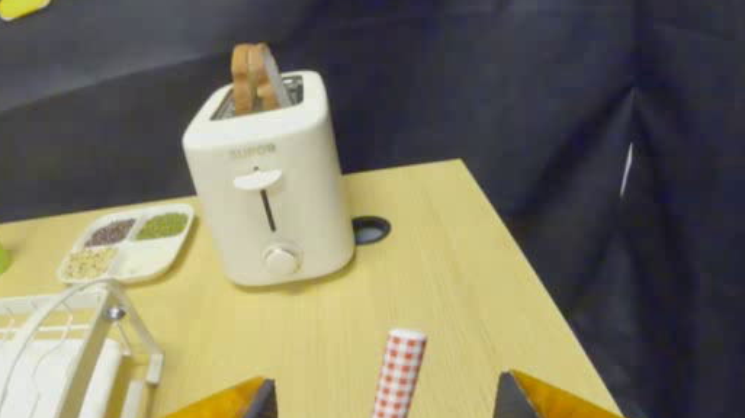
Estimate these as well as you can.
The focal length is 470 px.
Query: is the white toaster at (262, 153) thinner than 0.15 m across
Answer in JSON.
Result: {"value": true}
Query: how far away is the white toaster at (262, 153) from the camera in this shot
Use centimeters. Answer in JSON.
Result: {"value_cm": 34}
